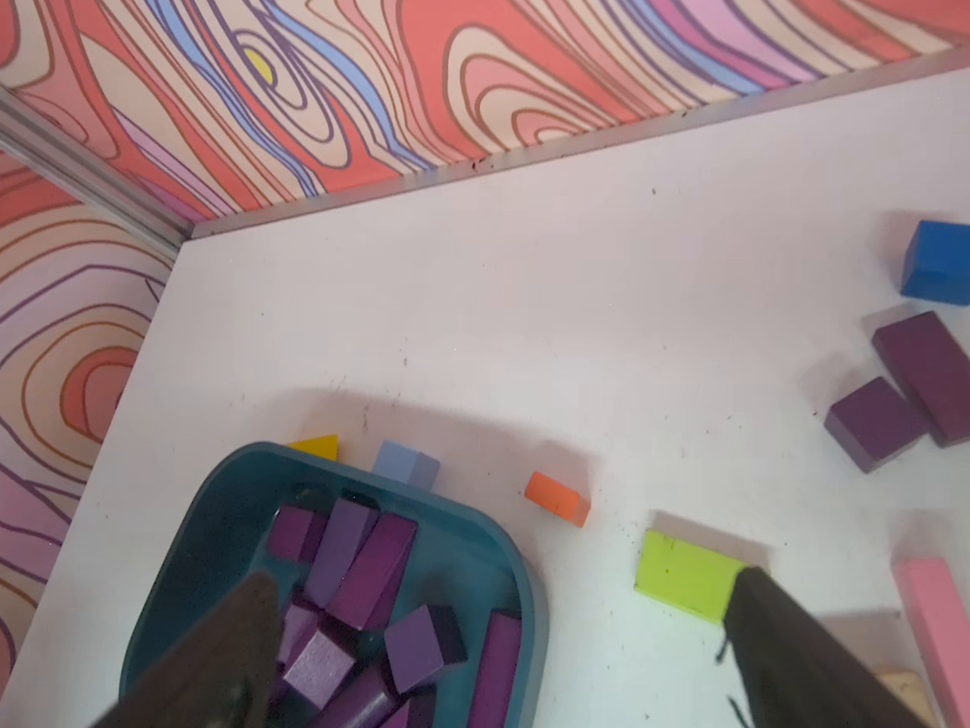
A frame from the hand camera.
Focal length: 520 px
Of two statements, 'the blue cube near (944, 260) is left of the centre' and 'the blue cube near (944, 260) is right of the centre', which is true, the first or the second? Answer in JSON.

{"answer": "the second"}

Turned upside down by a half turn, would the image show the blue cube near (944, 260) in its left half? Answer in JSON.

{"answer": "yes"}

